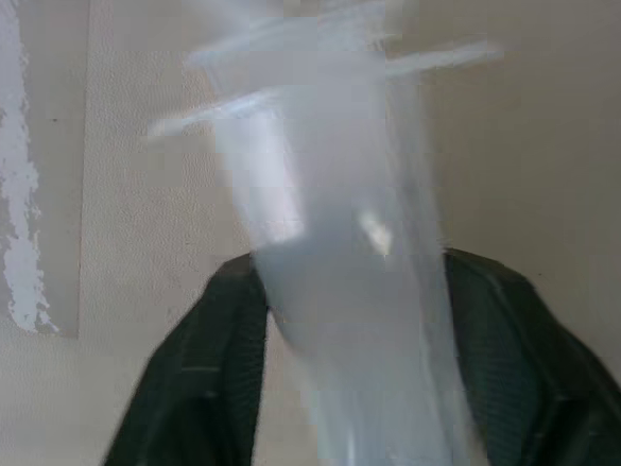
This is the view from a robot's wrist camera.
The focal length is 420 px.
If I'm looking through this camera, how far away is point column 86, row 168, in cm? Roughly 10.8 cm.
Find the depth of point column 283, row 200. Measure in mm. Its depth is about 80 mm.
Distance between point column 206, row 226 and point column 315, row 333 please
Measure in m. About 0.042 m, straight-line.
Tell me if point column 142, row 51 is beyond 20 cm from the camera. nope
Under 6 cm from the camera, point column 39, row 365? nope
